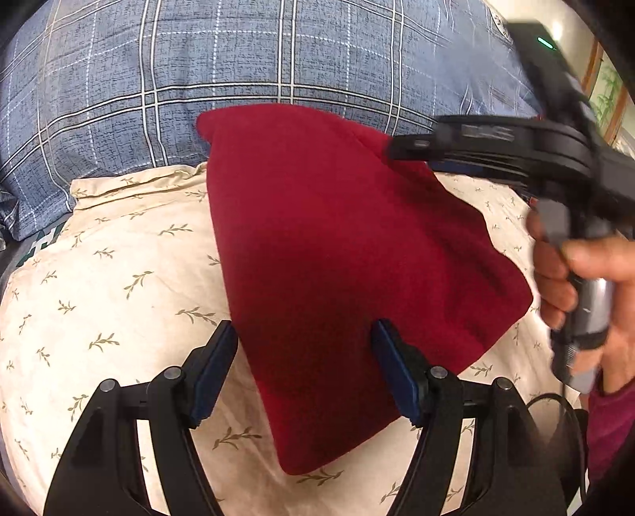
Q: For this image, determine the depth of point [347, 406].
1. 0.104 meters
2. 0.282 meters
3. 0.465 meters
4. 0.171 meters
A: 1.
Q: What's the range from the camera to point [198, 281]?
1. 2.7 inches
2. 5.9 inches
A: 2.
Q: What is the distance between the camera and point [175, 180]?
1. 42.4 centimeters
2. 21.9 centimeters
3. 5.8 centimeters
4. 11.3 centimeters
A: 2.
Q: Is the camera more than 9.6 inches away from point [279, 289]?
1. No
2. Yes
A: 1.
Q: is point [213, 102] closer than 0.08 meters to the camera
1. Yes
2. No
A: 2.
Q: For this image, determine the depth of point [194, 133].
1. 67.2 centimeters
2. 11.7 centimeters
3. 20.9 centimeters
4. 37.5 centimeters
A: 3.
